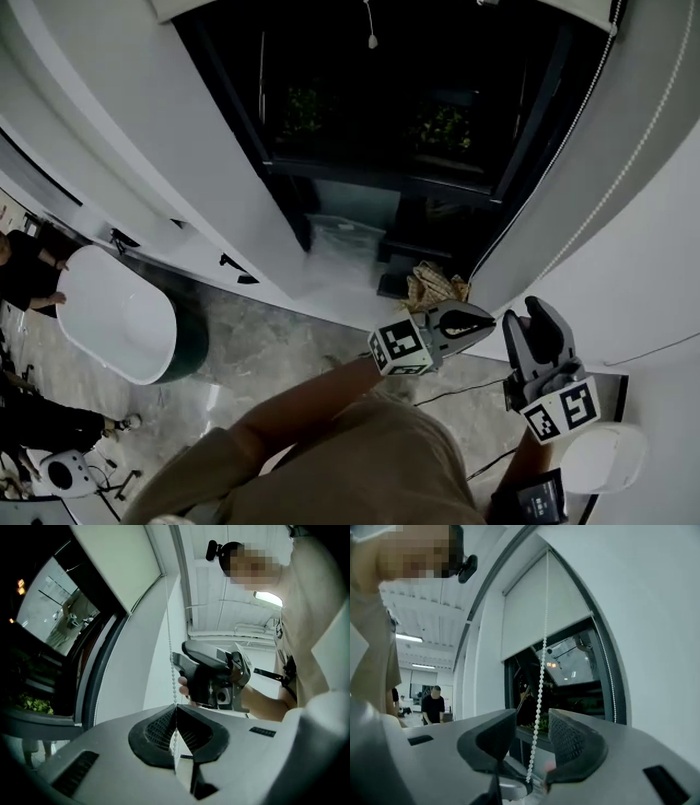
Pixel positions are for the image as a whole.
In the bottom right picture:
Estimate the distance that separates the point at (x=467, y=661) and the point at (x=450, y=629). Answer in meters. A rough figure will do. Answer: I get 1.46 m.
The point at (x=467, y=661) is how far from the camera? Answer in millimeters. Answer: 1582 mm.
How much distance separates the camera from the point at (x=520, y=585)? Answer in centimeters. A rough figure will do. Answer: Around 89 cm.
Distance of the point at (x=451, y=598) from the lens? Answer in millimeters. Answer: 1379 mm from the camera.
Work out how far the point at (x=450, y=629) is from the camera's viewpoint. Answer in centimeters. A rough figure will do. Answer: I'd say 221 cm.
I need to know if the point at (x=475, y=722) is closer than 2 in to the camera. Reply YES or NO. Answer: NO.
